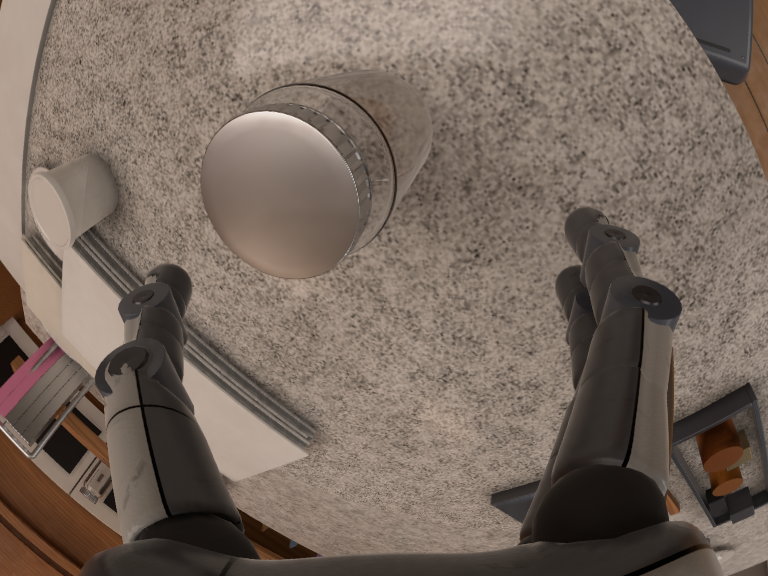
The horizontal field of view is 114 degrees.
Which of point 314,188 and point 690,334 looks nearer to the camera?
point 314,188

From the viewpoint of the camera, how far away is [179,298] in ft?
0.38

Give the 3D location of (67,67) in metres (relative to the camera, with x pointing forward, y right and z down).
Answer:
(0.317, -0.401, -0.280)

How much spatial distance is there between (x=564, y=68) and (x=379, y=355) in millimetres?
342

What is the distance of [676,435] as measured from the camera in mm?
363

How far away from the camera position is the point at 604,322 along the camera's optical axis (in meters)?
0.07

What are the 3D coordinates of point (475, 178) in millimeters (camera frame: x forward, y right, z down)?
(295, 73, -87)

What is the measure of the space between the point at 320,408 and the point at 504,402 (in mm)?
257

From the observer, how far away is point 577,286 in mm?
120

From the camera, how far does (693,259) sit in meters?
0.27

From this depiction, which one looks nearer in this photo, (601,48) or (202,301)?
(601,48)

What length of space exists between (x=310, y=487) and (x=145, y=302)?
2.440ft

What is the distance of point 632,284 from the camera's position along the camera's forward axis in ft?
0.24

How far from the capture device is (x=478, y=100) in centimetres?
26.0

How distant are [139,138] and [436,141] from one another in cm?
32.7

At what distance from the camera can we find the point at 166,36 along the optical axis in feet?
0.92

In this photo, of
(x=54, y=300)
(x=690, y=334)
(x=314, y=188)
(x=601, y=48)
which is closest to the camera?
(x=314, y=188)

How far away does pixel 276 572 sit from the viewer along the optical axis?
3.2cm

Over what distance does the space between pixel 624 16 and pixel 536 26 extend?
69 millimetres

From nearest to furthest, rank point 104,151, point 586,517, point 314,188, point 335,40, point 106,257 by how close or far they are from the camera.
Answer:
point 586,517, point 314,188, point 335,40, point 104,151, point 106,257

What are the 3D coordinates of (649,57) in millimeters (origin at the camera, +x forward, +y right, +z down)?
(200, 193, -168)

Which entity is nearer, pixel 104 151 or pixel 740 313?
pixel 740 313

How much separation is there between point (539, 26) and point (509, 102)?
0.06 metres
